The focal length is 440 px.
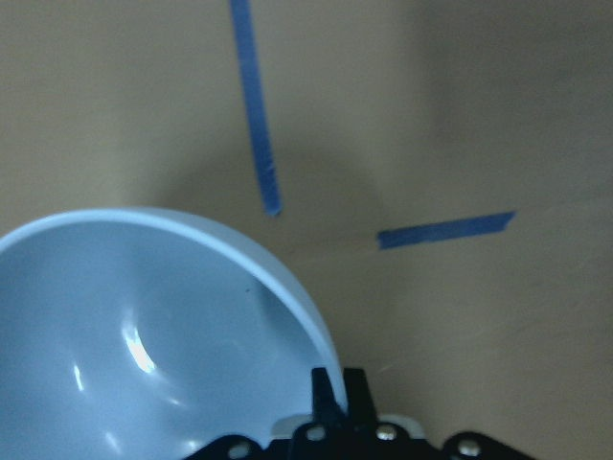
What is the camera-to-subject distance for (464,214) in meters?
0.236

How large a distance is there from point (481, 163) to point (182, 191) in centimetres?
15.9

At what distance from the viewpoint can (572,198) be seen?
0.765ft

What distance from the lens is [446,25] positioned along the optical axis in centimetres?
22.0

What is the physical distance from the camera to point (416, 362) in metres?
0.252

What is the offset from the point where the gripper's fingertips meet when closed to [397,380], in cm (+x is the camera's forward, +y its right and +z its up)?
(9.3, 3.8, -2.8)

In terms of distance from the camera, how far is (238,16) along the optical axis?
222 mm

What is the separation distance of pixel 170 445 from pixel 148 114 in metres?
0.160

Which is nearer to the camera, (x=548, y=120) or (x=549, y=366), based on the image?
(x=548, y=120)

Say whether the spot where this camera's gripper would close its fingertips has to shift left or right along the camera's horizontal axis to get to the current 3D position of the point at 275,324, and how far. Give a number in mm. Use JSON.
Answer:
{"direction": "left", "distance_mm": 27}

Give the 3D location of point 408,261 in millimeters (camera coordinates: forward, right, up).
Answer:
(242, 53, -17)

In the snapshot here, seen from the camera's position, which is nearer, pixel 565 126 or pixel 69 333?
pixel 69 333

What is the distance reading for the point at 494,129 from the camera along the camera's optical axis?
228 millimetres

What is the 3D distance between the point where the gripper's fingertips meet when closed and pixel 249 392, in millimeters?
50

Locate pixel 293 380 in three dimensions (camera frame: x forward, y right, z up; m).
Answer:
(0.181, -0.007, -0.062)

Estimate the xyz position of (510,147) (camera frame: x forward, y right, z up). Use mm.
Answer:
(230, 104, 43)

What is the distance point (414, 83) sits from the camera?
8.89 inches

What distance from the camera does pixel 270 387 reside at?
0.615 ft

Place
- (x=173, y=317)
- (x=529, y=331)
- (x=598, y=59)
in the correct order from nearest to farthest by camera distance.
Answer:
(x=173, y=317) < (x=598, y=59) < (x=529, y=331)

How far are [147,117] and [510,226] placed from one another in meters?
0.200

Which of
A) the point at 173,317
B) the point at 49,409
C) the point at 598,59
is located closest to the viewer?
the point at 49,409

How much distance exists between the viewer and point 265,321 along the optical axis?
190mm

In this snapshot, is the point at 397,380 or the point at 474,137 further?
the point at 397,380

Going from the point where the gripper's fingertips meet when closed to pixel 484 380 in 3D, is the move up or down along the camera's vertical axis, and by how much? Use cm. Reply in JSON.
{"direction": "down", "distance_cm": 2.8}

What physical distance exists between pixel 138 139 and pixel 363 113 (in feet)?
0.391

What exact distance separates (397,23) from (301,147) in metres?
0.078

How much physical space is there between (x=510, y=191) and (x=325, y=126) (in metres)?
0.103
